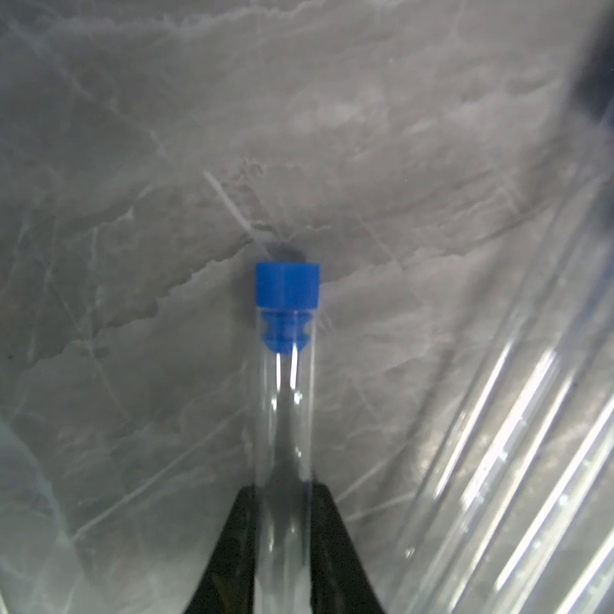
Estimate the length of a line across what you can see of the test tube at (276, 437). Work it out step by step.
True size ≈ 1.5 cm
Opposite edges: (253, 437), (310, 438)
Apparent size = √((310 - 253)² + (438 - 437)²) = 57 px
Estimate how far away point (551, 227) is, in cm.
7.7
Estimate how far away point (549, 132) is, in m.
0.076
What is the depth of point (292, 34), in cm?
8.1
